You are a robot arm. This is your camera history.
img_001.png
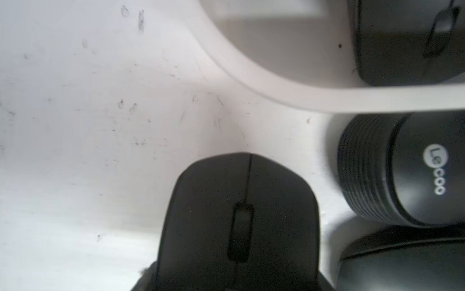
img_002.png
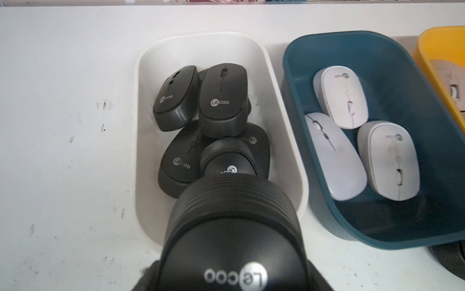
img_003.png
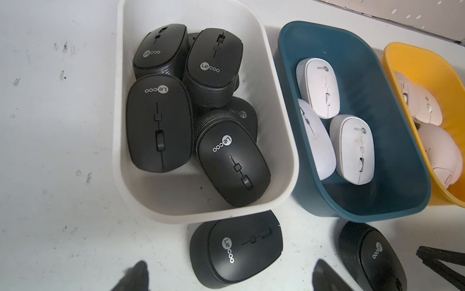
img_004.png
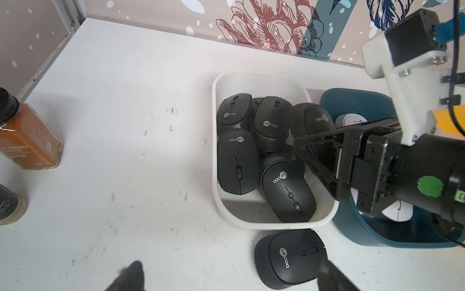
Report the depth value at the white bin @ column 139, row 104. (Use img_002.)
23.0 cm.
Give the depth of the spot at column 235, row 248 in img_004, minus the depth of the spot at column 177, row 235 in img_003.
6.9 cm.
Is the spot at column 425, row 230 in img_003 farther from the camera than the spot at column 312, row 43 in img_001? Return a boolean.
True
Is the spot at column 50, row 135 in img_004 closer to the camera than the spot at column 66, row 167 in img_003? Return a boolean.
False
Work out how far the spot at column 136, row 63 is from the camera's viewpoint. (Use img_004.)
42.5 cm.
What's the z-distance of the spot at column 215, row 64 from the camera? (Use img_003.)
22.4 cm.
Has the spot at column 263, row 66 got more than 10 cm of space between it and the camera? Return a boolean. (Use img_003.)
True
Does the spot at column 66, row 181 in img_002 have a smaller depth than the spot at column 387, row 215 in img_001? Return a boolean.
False
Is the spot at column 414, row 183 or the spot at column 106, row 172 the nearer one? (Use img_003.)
The spot at column 106, row 172.
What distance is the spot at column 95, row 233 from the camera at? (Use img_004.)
26.0 cm.
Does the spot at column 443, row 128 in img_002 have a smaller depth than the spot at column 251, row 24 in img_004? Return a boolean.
True
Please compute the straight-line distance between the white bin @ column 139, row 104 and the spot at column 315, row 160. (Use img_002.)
19.2 cm.
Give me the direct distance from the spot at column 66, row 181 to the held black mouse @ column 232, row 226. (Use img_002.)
27.6 cm.
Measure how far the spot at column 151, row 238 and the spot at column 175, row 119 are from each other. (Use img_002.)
13.2 cm.
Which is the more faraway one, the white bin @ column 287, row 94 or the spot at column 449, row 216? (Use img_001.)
The spot at column 449, row 216.
